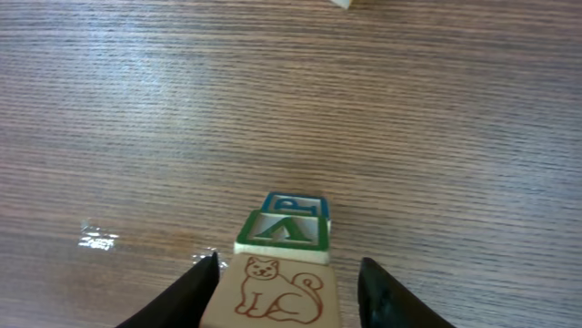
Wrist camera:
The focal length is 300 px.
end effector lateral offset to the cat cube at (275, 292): left: 0.1 inches
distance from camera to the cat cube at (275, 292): 3.0 inches
